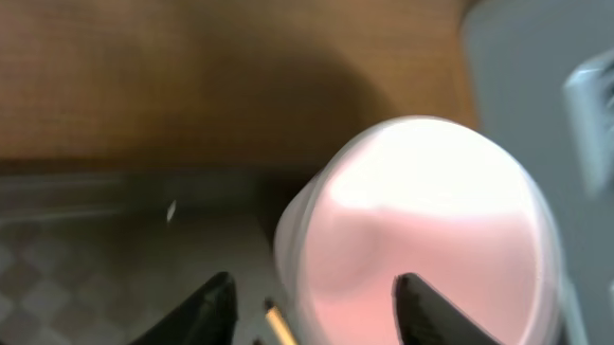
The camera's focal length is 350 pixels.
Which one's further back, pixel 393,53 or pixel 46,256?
Pixel 393,53
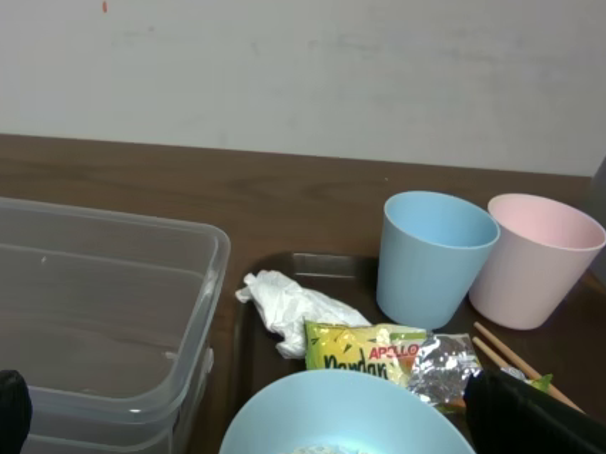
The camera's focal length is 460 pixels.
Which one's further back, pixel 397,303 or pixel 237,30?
Pixel 237,30
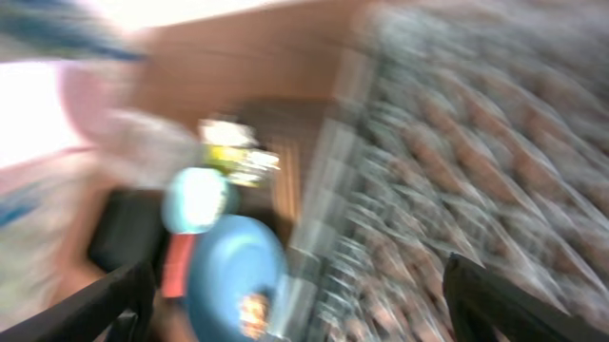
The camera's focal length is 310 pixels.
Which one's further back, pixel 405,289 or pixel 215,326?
Pixel 215,326
